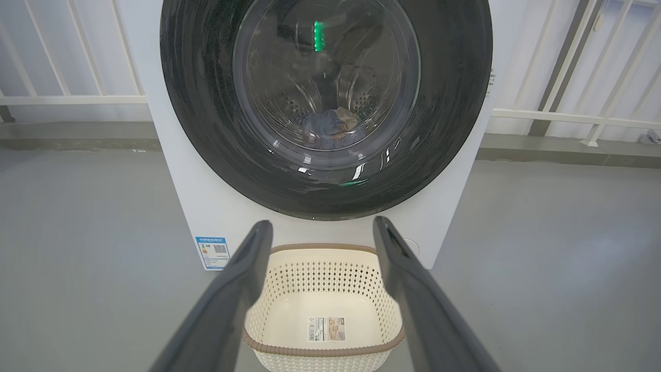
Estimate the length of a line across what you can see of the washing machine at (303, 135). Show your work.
Physical size ≈ 56.6 cm
Edge pixels: (158, 135), (482, 135)
Size in pixels = 482 - 158 = 324 px
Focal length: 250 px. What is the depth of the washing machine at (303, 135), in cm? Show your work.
Depth = focal length · physical size / size in pixels = 250 · 56.6 / 324 = 43.7 cm
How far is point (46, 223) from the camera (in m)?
0.720
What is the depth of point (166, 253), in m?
0.671
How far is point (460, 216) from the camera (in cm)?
86.3
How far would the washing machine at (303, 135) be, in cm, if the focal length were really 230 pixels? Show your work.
Depth = focal length · physical size / size in pixels = 230 · 56.6 / 324 = 40.2 cm
